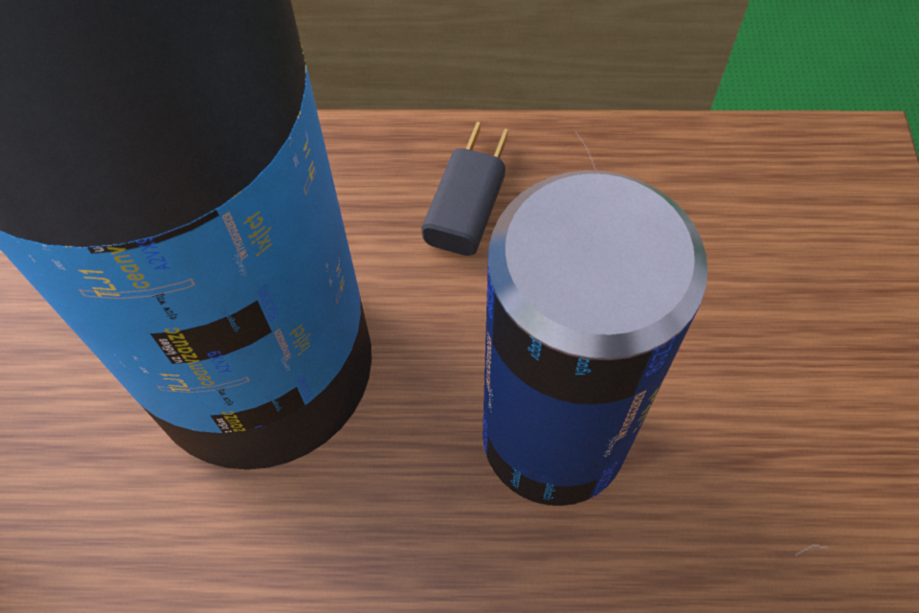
Along the camera's viewing axis, the plug at [464, 198] is 359 mm out.
A string stretched from the can at [582, 328] to the plug at [464, 198] would measure 169 mm.
The distance from the camera to the can at [582, 328] is 200 mm.
